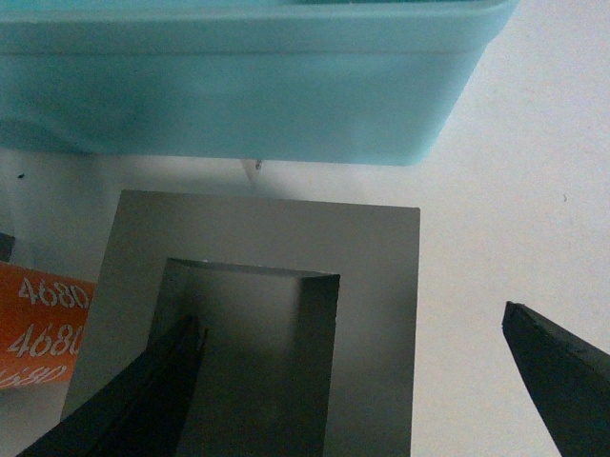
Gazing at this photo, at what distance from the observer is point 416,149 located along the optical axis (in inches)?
6.46

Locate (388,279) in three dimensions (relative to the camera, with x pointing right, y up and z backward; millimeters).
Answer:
(21, -12, -96)

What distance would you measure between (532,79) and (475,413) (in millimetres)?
160

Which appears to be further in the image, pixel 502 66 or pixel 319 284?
pixel 502 66

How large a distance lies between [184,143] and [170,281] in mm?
97

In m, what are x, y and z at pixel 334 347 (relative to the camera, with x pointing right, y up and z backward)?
(0.007, -0.028, -0.094)

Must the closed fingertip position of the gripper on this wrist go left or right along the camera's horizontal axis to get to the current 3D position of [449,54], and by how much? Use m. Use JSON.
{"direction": "right", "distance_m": 0.030}

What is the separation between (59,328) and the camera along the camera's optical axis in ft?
0.466

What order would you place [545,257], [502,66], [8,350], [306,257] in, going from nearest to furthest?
[306,257] → [8,350] → [545,257] → [502,66]

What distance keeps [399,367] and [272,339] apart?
0.117 feet

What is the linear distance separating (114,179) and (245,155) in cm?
7.9

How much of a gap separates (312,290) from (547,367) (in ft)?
0.192

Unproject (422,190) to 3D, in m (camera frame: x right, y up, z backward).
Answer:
(0.056, 0.020, -0.181)

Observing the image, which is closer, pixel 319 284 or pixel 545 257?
pixel 319 284

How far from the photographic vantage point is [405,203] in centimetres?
18.2

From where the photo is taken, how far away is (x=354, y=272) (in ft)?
0.322

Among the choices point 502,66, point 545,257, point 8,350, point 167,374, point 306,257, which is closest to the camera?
point 167,374

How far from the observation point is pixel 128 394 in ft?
0.230

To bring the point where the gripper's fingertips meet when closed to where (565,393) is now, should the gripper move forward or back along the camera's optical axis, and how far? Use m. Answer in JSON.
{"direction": "back", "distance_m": 0.021}

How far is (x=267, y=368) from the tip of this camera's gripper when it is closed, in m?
0.024

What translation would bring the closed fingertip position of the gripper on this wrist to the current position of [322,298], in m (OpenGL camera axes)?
(-0.003, 0.005, -0.004)

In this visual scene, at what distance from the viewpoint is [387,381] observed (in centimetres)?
9.0

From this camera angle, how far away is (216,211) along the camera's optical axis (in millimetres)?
109

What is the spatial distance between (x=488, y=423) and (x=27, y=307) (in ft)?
0.590

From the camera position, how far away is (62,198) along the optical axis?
21.4 cm

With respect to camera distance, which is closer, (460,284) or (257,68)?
(257,68)

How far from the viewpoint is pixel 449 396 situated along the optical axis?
0.158m
